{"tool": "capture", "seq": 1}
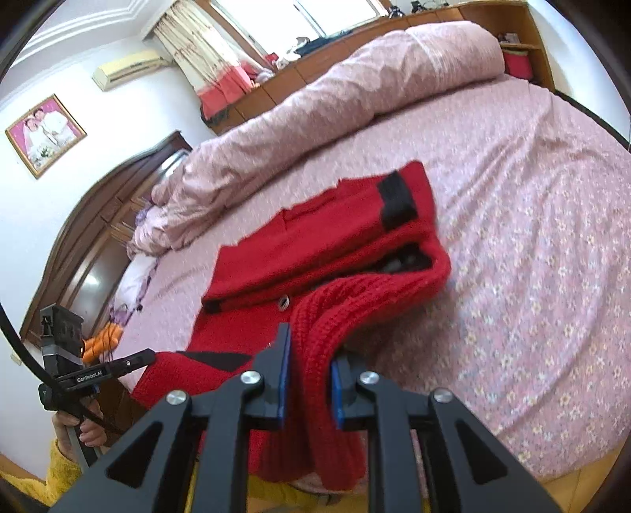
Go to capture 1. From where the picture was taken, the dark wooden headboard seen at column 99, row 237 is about 44.4 in away.
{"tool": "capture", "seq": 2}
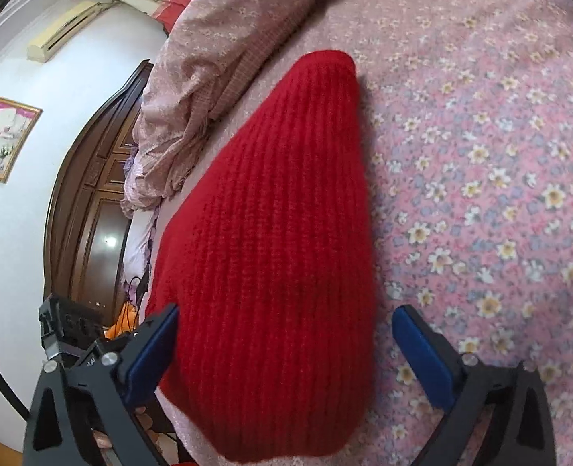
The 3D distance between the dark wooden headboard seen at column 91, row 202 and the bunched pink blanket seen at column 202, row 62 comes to 49.3 in.
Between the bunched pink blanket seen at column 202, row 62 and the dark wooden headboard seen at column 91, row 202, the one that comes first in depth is the bunched pink blanket.
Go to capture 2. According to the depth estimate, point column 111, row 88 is 48.6 in from the camera.
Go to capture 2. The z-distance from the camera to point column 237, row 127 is 13.9 in.
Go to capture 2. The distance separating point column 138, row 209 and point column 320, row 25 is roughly 41.4 in.
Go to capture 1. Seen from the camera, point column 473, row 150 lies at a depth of 10.8 in.
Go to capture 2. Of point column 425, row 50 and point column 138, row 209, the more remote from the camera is point column 138, row 209.
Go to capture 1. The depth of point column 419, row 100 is 18.5 in.
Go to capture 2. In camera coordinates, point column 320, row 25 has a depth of 9.3 in.
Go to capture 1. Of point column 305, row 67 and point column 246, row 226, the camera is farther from point column 305, row 67.
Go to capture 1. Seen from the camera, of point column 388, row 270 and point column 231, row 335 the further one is point column 231, row 335.
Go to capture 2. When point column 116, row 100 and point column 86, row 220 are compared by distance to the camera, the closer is point column 86, row 220.
